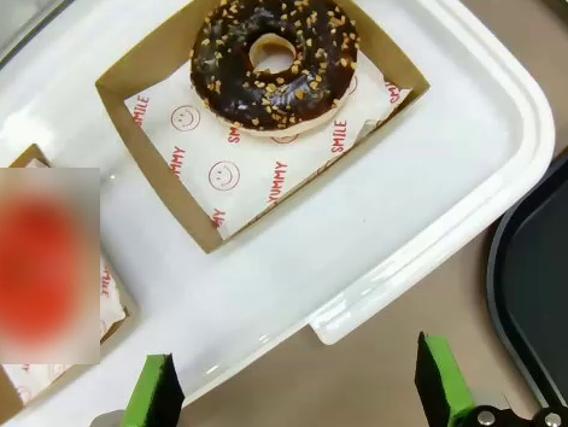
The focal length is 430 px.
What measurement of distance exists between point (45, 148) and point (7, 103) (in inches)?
2.58

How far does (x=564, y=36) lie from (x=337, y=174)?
19.2 centimetres

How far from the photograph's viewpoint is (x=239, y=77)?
0.717 ft

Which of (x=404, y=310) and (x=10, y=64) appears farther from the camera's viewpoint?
(x=10, y=64)

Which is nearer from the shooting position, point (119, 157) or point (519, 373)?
point (519, 373)

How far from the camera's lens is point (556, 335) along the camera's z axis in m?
0.21

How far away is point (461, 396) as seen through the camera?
0.10m

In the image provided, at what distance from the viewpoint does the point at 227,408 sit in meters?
0.23

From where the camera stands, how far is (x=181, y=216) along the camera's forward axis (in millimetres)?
227

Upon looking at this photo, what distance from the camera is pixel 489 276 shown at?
21.5 cm

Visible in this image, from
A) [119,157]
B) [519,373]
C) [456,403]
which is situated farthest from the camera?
[119,157]

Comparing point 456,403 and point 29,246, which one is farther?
point 29,246

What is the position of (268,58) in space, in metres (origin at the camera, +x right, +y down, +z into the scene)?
(-0.009, -0.092, 0.246)

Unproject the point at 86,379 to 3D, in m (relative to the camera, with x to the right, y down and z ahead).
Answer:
(-0.126, 0.105, 0.244)

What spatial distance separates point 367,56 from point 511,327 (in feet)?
0.58

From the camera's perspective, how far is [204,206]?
24.6 centimetres

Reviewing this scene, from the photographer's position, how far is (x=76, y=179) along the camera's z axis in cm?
25.9

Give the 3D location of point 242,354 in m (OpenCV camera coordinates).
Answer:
(-0.023, 0.078, 0.232)

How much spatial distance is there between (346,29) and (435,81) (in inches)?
2.51

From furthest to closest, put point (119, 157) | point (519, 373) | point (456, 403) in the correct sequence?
point (119, 157), point (519, 373), point (456, 403)

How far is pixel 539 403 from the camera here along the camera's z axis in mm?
204

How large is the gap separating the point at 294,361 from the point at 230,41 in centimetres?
18.0

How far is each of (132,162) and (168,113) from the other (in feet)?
0.12
